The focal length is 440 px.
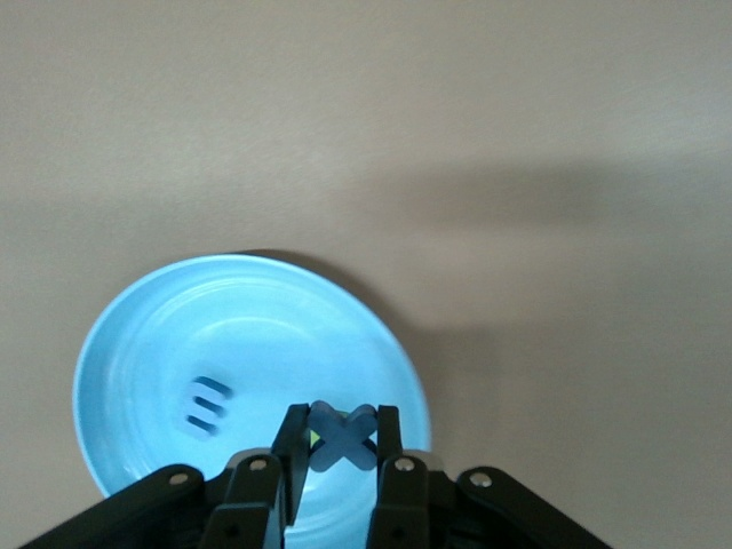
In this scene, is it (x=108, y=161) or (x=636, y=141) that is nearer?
(x=636, y=141)

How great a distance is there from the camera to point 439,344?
249 millimetres

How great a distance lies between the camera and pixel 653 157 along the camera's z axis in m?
0.220

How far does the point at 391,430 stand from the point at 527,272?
0.437 feet

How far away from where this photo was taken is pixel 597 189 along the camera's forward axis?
225 millimetres

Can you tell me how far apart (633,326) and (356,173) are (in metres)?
0.170

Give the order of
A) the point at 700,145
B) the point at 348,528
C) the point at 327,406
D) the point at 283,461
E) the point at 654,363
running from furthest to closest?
the point at 348,528
the point at 654,363
the point at 700,145
the point at 327,406
the point at 283,461

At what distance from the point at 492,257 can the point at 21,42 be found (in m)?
0.275

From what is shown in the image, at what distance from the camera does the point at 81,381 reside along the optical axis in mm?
244

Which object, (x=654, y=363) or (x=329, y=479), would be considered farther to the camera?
(x=329, y=479)

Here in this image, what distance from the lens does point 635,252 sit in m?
0.230

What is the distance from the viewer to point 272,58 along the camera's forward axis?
225mm

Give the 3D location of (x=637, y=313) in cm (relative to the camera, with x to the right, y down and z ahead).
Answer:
(14.4, 1.9, 23.6)

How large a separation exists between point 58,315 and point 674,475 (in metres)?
0.375

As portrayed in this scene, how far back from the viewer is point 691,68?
21.0 cm

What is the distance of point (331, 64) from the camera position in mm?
223

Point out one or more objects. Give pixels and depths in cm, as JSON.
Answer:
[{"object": "blue plate", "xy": [138, 344], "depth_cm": 25.3}]

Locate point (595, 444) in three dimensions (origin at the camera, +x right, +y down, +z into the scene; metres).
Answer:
(0.130, 0.095, 0.254)
